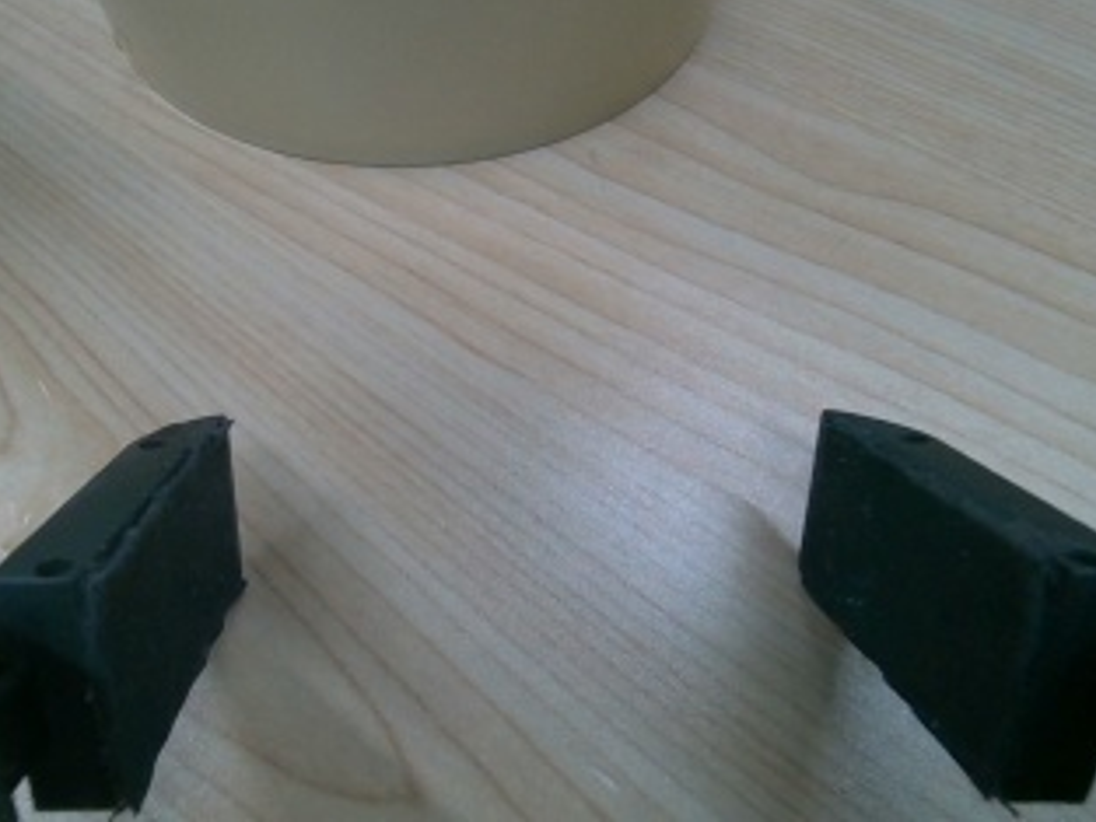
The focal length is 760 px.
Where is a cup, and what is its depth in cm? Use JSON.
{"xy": [390, 75], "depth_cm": 12.2}
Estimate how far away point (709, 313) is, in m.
0.12
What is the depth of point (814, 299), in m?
0.12
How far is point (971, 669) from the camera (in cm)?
6.5
